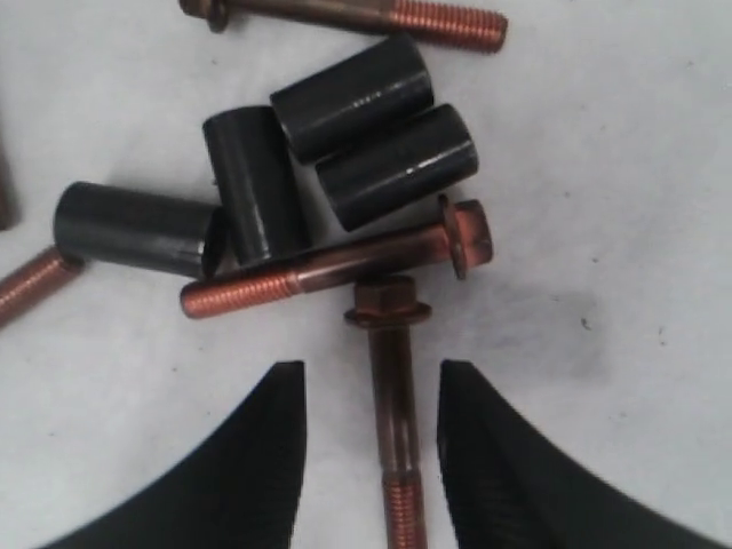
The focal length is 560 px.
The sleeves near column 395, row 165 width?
0.015 m
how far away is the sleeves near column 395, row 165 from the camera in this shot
The depth is 0.127 m.
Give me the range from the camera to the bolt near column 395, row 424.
0.135 m, roughly.
